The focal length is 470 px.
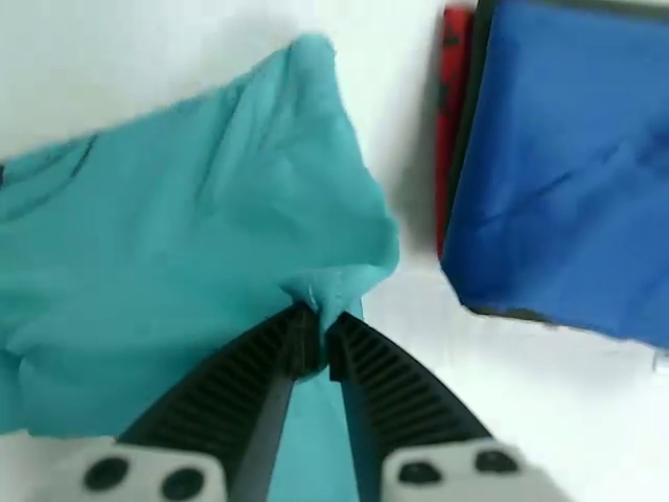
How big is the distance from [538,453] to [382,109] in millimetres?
211

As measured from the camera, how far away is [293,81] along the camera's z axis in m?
0.224

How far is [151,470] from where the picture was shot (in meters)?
0.073

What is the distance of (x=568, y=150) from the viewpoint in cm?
18.5

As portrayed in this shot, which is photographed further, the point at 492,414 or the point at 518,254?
the point at 492,414

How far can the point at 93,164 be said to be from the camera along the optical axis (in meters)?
0.229

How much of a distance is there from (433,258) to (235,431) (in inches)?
7.21

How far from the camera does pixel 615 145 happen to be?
18.6 cm

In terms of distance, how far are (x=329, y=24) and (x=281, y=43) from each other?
2.6 centimetres

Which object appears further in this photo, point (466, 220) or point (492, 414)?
point (492, 414)

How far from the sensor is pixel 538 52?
7.82 inches

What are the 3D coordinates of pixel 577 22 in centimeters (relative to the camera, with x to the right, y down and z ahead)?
(10.0, -9.8, 20.3)

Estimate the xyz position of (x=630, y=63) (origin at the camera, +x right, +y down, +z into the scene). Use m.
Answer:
(0.121, -0.079, 0.198)

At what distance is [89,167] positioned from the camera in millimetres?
228

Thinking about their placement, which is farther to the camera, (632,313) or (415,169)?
(415,169)

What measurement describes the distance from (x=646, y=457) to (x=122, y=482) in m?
0.301

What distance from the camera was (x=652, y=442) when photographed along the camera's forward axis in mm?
270
